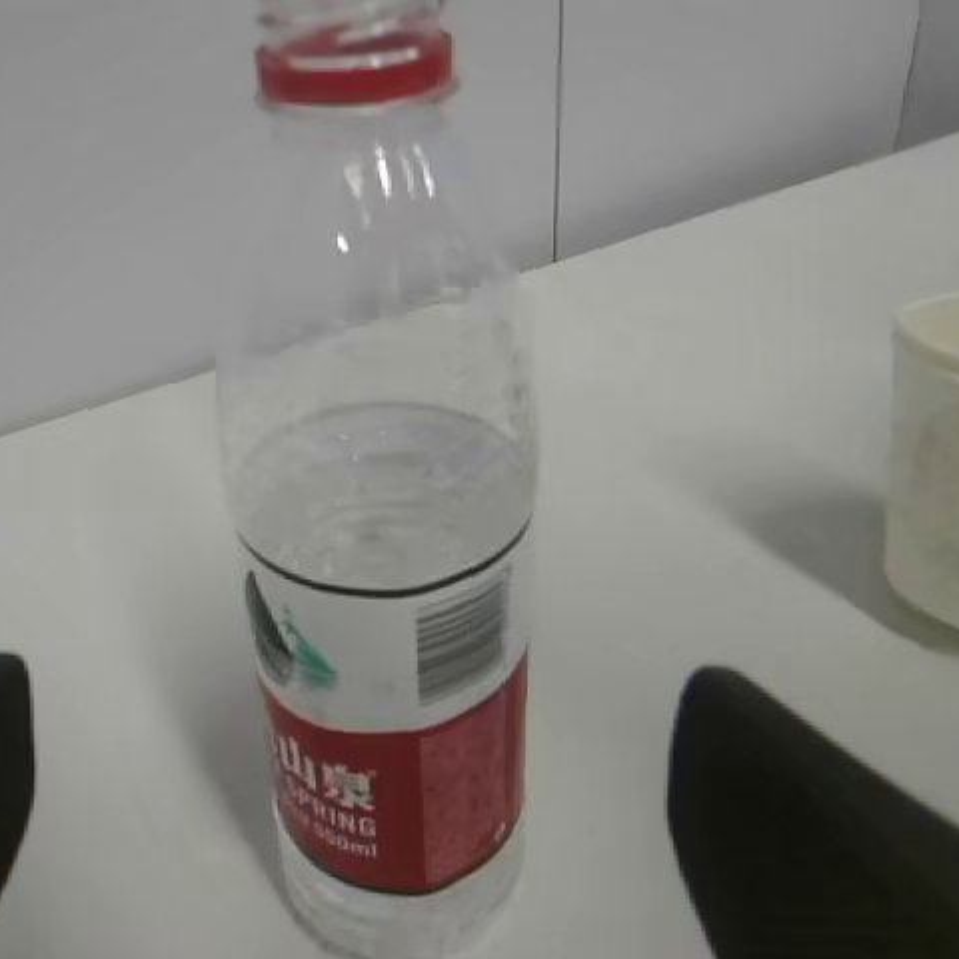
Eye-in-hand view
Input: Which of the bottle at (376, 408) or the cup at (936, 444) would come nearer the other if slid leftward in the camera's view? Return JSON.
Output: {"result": "the cup"}
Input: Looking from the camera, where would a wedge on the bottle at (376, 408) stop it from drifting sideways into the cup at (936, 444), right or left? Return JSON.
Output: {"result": "right"}
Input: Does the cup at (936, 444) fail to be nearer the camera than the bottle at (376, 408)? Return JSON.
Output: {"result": "yes"}
